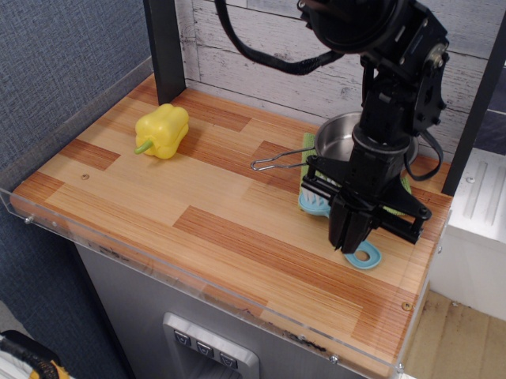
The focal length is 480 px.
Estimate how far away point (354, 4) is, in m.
0.214
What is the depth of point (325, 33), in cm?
23.7
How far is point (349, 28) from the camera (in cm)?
22.0
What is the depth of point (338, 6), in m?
0.207
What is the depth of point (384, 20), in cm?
22.6
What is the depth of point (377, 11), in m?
0.222
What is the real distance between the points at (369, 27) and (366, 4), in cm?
1.0
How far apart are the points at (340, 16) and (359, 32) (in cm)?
1.9
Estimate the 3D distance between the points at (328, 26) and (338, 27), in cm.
0.8
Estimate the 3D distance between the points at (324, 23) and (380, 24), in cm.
2.8
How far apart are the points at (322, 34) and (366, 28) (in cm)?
2.3
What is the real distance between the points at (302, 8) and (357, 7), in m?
0.027
